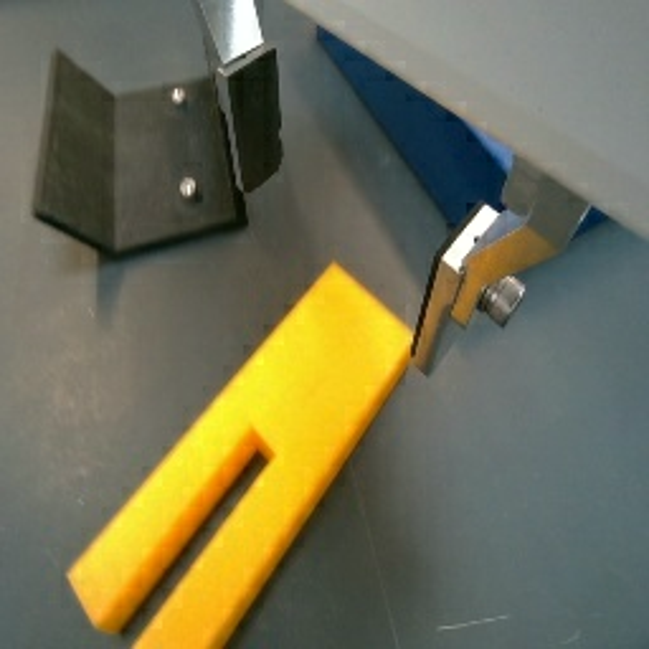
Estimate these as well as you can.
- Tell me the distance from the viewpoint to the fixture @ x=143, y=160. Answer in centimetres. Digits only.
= 25.7
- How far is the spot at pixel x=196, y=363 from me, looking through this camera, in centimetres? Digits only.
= 20.1
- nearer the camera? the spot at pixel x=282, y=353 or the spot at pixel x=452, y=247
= spot at pixel x=452, y=247
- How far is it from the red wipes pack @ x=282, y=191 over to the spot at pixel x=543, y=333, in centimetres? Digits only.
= Not in frame.
